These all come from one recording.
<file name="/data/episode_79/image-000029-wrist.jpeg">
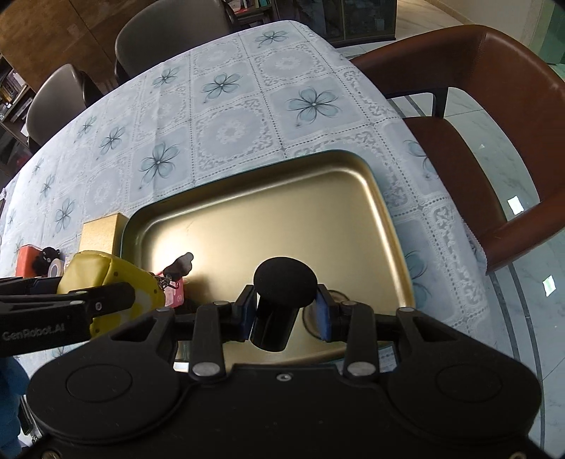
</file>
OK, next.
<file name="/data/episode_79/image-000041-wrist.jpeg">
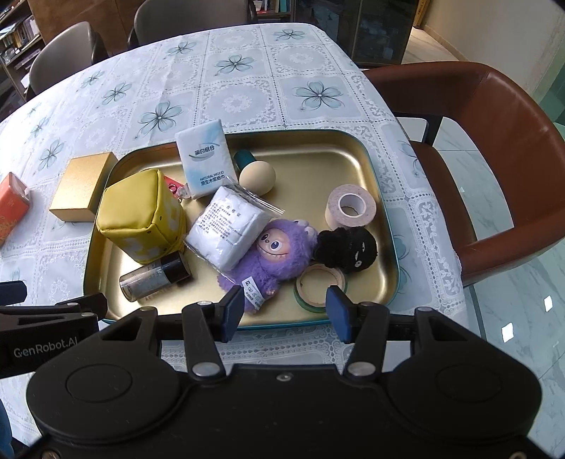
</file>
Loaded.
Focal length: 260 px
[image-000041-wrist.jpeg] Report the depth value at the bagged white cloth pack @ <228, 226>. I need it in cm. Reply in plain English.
The picture puts the bagged white cloth pack @ <228, 226> at a depth of 21.3 cm.
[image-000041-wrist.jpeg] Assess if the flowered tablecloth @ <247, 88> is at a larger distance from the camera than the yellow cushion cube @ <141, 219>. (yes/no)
Yes
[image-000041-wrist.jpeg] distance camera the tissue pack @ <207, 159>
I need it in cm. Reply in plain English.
From where the picture was taken, the tissue pack @ <207, 159> is about 26.1 cm away.
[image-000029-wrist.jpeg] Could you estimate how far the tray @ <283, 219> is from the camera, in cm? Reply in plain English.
Measured from the camera, the tray @ <283, 219> is 29.4 cm away.
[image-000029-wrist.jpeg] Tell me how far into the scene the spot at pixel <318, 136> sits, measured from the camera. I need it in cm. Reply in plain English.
Looking through the camera, the spot at pixel <318, 136> is about 33.2 cm away.
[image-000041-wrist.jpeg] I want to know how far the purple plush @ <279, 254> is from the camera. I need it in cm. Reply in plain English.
Along the camera's viewing axis, the purple plush @ <279, 254> is 22.1 cm out.
